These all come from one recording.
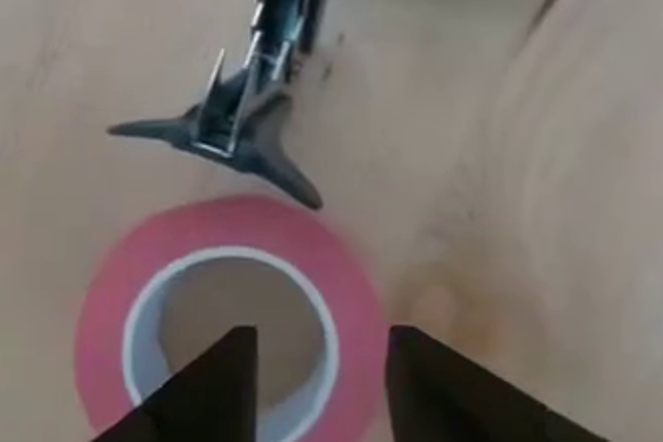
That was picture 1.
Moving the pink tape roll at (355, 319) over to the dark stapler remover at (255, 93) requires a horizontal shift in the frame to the left.
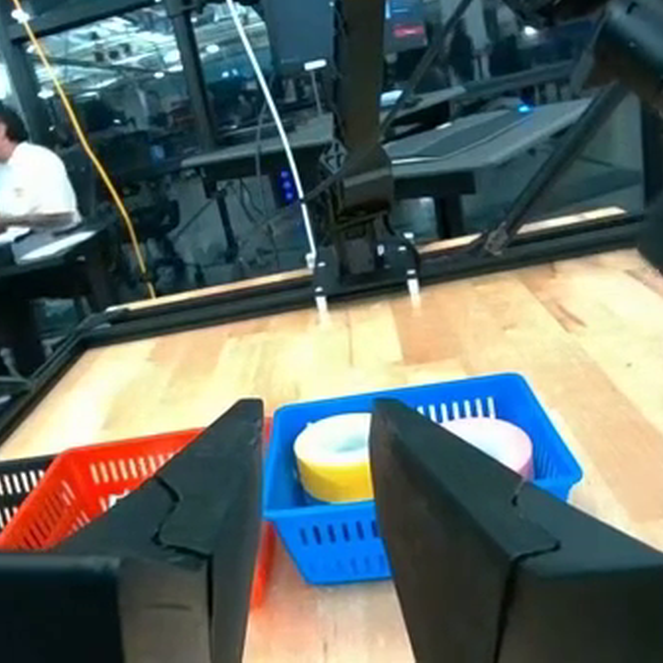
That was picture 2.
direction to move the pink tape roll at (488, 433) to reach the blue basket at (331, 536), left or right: left
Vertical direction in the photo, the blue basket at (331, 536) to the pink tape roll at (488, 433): up.
